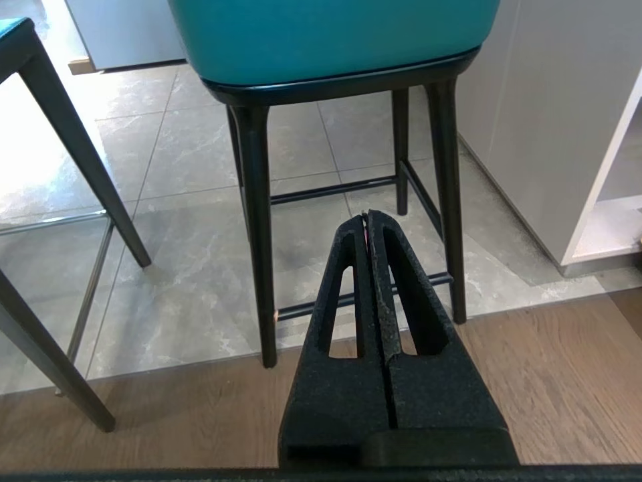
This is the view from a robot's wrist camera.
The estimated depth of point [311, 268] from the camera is 1.03 m.
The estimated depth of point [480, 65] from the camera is 1.05 m.
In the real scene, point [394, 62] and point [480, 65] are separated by 0.68 m, point to point.
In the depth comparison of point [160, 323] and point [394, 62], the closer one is point [394, 62].
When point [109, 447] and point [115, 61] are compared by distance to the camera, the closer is point [109, 447].
